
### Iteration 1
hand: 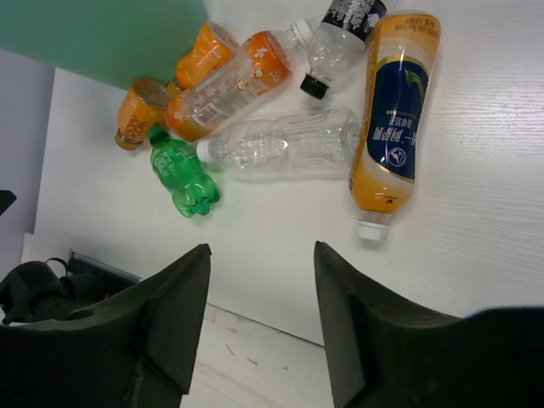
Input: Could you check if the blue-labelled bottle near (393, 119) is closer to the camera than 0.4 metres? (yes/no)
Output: yes
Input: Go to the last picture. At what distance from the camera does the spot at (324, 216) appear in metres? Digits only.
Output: 0.400

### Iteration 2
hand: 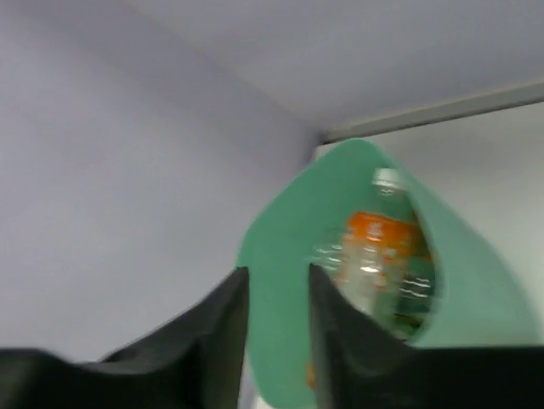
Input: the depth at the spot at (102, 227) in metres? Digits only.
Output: 0.612
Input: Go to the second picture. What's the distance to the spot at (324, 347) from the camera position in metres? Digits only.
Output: 0.083
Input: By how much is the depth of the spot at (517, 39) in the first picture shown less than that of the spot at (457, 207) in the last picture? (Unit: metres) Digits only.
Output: 0.248
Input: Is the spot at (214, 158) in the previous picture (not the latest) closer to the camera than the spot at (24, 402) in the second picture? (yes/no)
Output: no
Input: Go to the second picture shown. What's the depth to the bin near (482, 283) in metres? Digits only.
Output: 0.344
